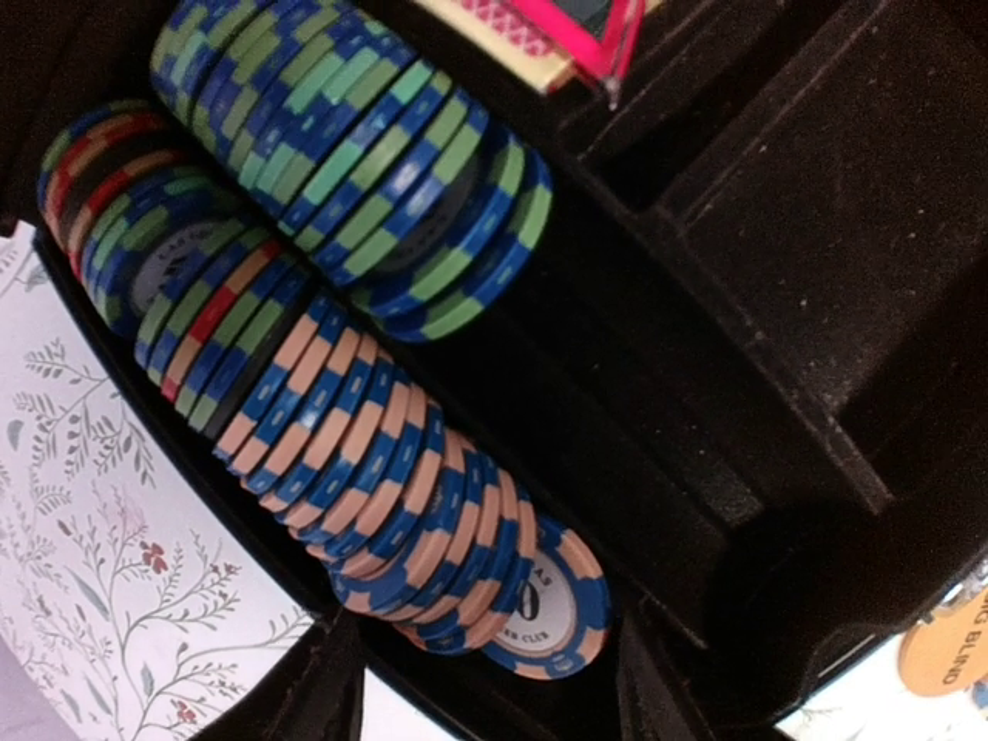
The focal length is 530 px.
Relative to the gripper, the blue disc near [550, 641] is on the right.
